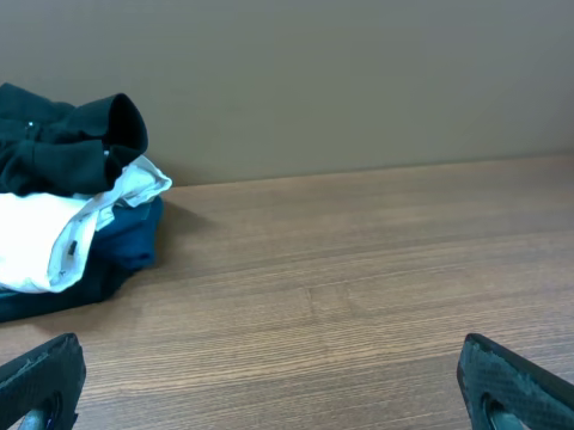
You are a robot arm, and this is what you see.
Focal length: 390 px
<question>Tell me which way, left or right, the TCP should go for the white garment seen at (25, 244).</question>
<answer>Left.</answer>
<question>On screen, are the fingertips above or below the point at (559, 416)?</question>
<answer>Above.</answer>
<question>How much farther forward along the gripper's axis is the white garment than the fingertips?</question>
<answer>About 20.0 cm.</answer>
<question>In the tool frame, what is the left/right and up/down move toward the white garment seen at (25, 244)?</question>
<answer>20.3 cm left, 8.6 cm down.</answer>
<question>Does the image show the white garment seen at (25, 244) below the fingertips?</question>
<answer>No.</answer>
